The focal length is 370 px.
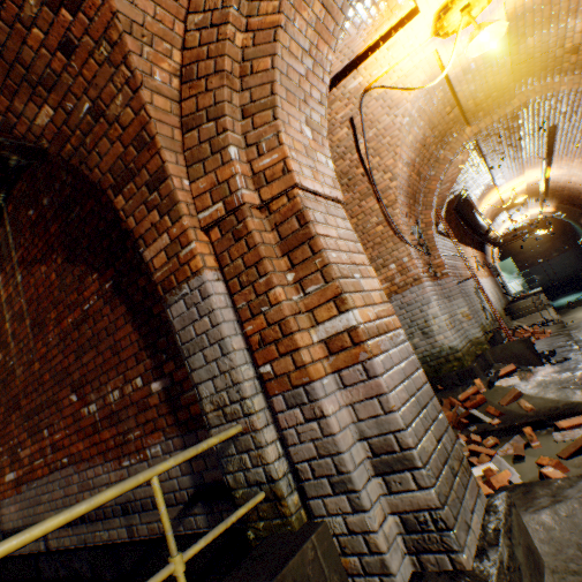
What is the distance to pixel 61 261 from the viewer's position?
3.67 m

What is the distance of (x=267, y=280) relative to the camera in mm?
2157

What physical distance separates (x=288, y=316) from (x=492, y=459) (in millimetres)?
3331

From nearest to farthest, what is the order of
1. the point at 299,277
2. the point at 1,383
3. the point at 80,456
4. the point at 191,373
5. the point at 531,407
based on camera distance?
the point at 299,277, the point at 191,373, the point at 80,456, the point at 1,383, the point at 531,407

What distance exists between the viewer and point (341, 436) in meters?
1.98

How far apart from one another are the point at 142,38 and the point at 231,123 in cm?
78

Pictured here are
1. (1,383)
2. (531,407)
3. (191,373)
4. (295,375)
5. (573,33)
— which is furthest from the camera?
(573,33)

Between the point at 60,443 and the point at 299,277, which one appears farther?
the point at 60,443

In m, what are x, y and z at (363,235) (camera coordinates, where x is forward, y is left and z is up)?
(7.12, -1.36, 1.07)

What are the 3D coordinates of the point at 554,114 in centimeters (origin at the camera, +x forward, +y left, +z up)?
(827, -565, 383)

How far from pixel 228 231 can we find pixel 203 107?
85cm

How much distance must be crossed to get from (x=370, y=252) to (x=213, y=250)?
17.1 feet

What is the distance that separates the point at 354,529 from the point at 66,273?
3419 mm

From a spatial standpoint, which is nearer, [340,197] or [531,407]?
[340,197]

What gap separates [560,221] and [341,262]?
98.6 ft

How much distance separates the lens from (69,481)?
3.68 m

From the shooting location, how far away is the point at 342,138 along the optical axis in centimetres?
590

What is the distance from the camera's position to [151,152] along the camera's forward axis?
7.75ft

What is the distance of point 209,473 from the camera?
8.55ft

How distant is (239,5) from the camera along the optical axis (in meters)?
2.25

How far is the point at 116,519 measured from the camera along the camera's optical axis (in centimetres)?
324

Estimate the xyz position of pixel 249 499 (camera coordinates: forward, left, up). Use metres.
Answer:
(2.18, 0.25, -1.20)

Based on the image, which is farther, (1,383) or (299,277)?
(1,383)
